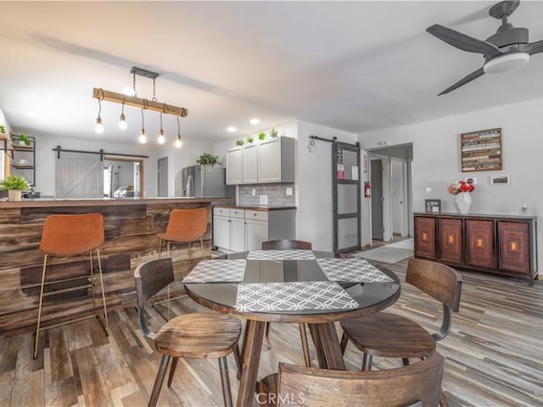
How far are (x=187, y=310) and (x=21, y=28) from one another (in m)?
2.78

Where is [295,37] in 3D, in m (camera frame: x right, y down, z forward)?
(0.20, -1.36, 2.24)

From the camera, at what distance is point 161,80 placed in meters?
3.01

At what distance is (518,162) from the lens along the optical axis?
13.2 ft

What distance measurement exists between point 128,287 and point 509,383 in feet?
10.4

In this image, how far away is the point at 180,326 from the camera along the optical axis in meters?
1.43

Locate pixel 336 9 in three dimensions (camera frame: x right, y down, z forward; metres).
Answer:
(0.45, -1.36, 1.92)

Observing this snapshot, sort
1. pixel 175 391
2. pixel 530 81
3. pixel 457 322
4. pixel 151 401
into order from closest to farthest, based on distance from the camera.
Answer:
1. pixel 151 401
2. pixel 175 391
3. pixel 457 322
4. pixel 530 81

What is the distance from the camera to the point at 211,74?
2.88 metres

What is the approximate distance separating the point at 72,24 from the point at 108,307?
250cm

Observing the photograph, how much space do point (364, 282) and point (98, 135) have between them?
20.4 ft

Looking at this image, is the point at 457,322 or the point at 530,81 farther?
the point at 530,81

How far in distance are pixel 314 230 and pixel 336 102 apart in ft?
7.37

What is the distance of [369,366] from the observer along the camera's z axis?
133cm

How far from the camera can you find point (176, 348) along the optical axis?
124 cm

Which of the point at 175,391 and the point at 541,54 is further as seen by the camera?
the point at 541,54

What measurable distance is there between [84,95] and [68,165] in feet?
10.4

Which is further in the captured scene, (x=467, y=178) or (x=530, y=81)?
(x=467, y=178)

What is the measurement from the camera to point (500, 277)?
12.8 feet

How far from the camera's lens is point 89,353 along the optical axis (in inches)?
76.2

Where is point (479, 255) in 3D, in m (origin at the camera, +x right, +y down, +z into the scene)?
(2.90, 0.73, 3.94)

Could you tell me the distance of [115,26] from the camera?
2023mm

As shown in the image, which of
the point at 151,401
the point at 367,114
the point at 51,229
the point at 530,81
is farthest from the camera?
the point at 367,114
